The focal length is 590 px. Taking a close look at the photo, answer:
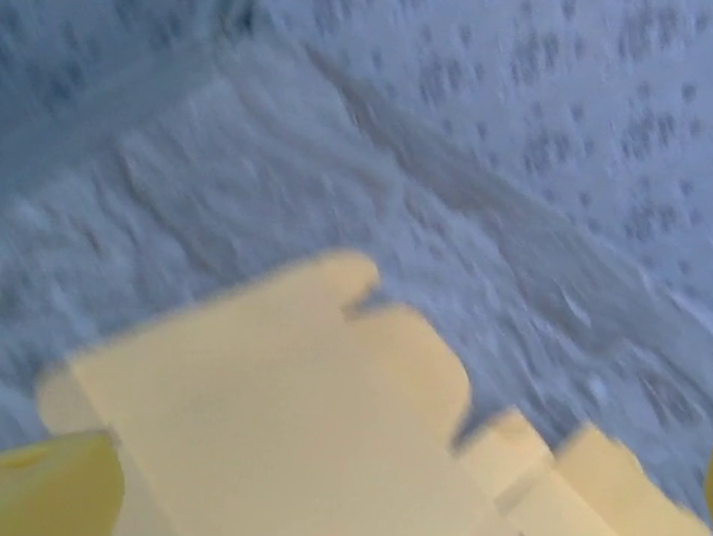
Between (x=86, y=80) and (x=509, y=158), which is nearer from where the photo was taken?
(x=86, y=80)

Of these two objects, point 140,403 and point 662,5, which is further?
point 662,5

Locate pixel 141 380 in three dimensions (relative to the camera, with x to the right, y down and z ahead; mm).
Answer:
(-101, 53, 290)

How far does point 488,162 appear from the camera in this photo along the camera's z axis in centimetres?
53.4

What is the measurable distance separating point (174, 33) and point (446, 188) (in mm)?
262

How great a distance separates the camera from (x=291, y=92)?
0.478m

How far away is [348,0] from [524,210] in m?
0.240

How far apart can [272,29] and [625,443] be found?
44.9 centimetres

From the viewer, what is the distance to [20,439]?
10.20 inches

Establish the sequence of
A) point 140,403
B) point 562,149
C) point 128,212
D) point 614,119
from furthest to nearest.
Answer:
point 562,149 > point 614,119 > point 128,212 > point 140,403

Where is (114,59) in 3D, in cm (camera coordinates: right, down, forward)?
(-17.9, -15.5, 44.5)

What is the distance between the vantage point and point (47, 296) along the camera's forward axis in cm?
30.0

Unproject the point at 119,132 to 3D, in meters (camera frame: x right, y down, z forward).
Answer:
(-0.150, -0.086, 0.382)

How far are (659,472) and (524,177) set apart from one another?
0.275 meters

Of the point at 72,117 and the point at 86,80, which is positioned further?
the point at 86,80

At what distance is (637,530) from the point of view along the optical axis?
326 millimetres

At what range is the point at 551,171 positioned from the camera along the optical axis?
1.728 ft

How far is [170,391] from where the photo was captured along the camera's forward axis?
293 millimetres

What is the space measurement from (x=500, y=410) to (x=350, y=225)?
158 millimetres

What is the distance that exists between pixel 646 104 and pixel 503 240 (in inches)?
6.41

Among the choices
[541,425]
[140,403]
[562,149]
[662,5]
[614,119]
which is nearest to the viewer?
[140,403]

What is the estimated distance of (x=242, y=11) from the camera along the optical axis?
536 millimetres

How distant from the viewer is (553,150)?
0.515 meters
